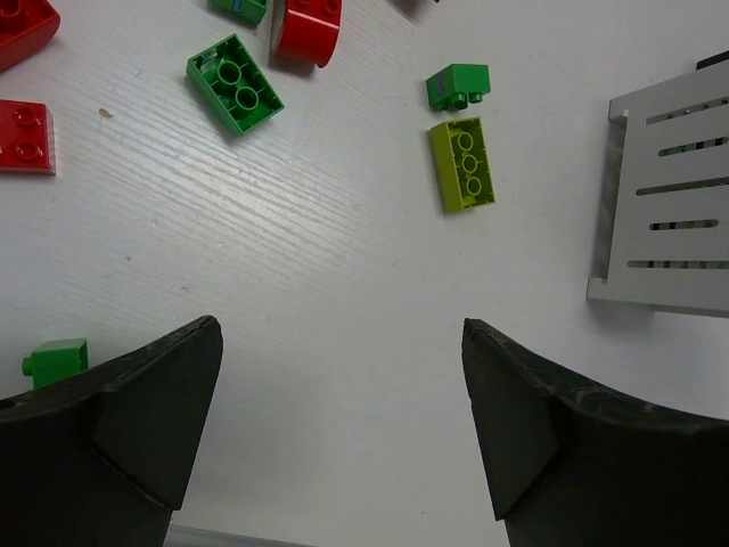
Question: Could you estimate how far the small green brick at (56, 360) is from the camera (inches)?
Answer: The small green brick at (56, 360) appears at a camera distance of 8.3 inches.

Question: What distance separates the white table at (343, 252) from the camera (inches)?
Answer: The range from the camera to the white table at (343, 252) is 12.0 inches.

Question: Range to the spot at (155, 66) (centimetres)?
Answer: From the lens, the spot at (155, 66) is about 25.1 centimetres away.

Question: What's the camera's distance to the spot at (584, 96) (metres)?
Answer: From the viewpoint of this photo, the spot at (584, 96) is 0.400 metres away.

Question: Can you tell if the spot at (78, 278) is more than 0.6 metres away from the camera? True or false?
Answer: false

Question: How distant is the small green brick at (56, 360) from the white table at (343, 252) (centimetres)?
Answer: Taking depth into account, the white table at (343, 252) and the small green brick at (56, 360) are 17.3 centimetres apart.

